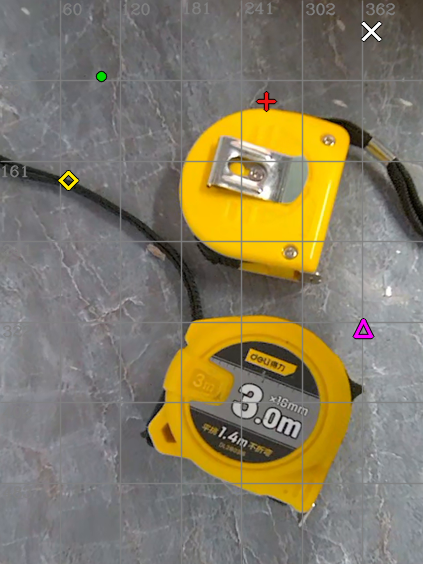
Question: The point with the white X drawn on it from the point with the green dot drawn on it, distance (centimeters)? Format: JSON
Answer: {"answer_cm": 10.6}

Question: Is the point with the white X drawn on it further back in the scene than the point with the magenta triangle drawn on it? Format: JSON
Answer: {"answer": true}

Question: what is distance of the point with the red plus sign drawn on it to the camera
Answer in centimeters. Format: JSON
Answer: {"answer_cm": 21.1}

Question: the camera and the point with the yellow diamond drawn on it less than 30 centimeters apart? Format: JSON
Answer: {"answer": true}

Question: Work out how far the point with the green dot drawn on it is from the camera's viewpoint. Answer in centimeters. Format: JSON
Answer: {"answer_cm": 22.3}

